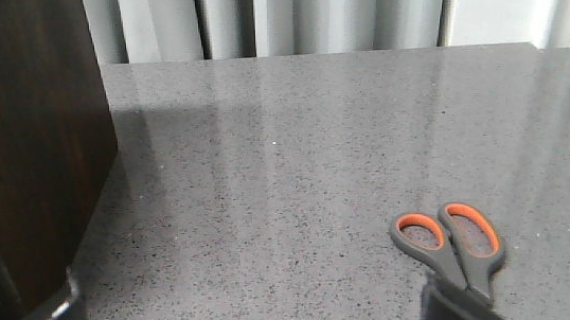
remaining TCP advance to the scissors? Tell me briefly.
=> Approximately 21.7 cm.
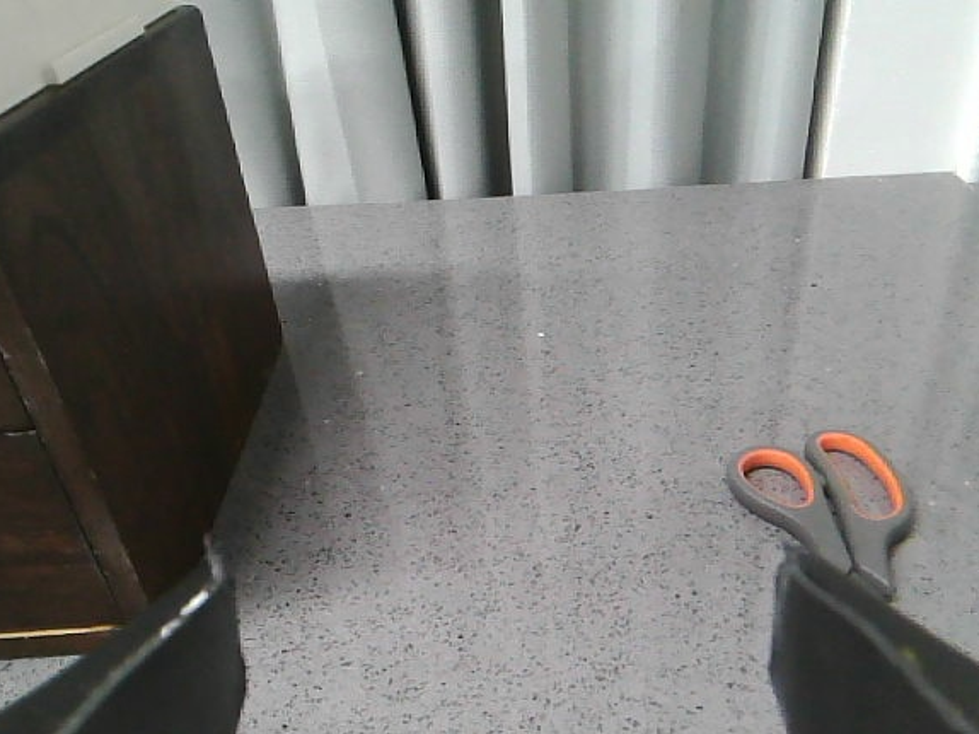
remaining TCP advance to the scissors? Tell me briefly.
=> Approximately 22.4 cm.
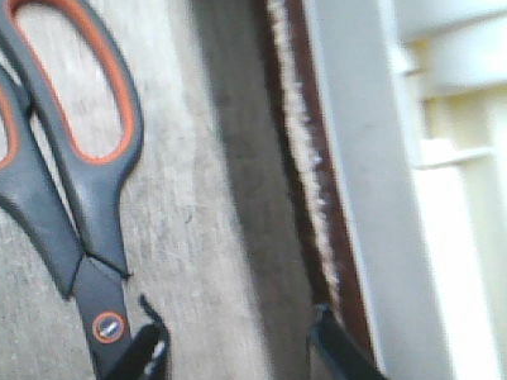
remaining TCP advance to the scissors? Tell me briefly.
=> Approximately 8.7 cm.
